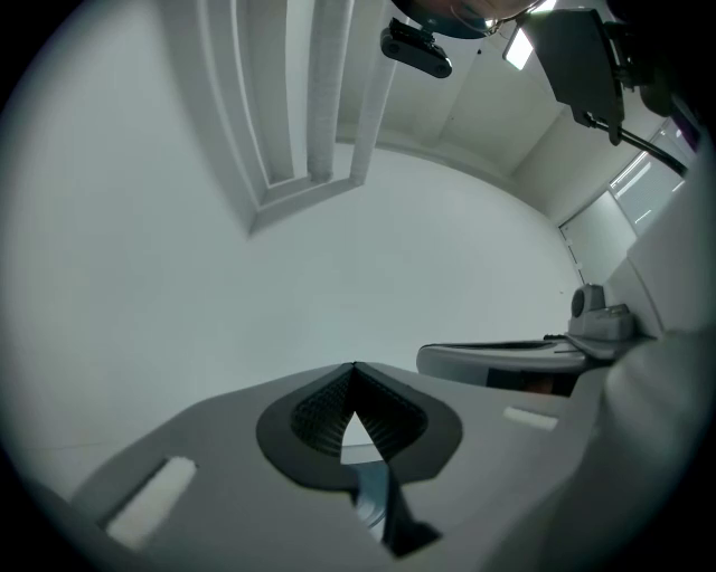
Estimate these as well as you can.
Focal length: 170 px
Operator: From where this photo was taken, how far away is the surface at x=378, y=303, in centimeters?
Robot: 66.8
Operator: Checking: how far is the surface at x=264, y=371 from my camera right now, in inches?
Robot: 20.2
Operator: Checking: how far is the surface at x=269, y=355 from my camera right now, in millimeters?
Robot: 536
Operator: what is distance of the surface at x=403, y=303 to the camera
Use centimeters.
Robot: 68.4
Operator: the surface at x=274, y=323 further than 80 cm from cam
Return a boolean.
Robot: false
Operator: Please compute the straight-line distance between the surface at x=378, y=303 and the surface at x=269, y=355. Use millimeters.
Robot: 458
